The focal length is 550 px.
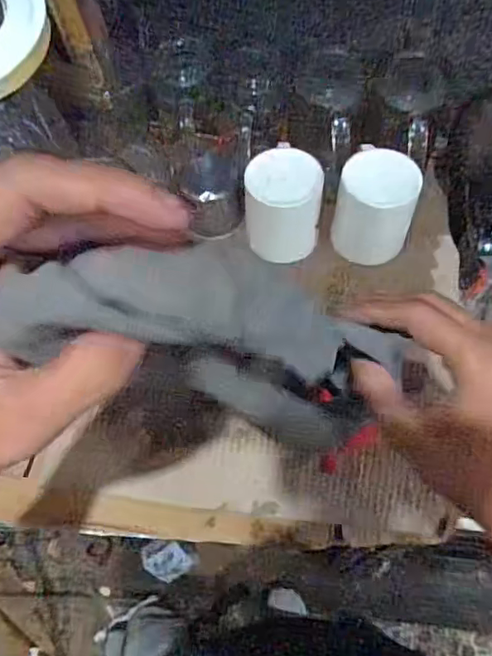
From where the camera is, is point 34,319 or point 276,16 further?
point 276,16

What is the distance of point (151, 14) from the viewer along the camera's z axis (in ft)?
1.766

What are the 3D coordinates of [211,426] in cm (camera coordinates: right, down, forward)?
(-3.1, 8.8, 49.2)

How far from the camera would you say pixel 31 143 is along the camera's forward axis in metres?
0.532

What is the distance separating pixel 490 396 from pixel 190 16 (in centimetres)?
46.9

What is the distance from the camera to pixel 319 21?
0.546m

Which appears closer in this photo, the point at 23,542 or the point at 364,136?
the point at 23,542

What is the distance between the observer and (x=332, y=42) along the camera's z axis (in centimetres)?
55.0

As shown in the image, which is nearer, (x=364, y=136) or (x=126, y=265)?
(x=126, y=265)

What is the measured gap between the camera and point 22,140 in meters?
0.527

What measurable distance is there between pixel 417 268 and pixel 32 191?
481 mm

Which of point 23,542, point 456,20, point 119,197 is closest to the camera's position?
point 119,197

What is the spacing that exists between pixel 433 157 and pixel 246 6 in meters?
0.252

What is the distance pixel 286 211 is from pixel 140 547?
0.347 m

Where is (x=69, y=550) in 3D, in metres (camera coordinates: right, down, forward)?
(-0.150, 0.190, 0.462)

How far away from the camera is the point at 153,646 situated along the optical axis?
17.68 inches

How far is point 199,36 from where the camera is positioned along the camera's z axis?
0.552 meters

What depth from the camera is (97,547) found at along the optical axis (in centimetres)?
47.0

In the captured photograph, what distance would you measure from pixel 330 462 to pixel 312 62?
15.46 inches

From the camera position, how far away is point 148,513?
48.6cm

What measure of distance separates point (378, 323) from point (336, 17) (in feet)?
1.261

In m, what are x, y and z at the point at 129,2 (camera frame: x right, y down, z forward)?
(-0.111, -0.309, 0.531)

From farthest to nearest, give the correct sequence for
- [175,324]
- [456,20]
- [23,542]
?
[456,20]
[23,542]
[175,324]
